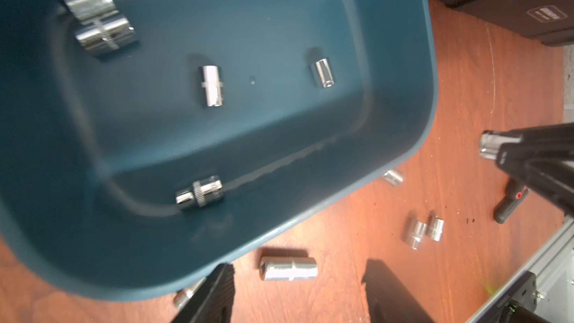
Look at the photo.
What lateral correction lines the TCP up with the silver socket near <278, 268>? I need it in inches. Positive means right.
Answer:
-0.8
Compute the depth of the silver socket near <278, 268> in camera coordinates. I need it in inches.
Answer:
7.3
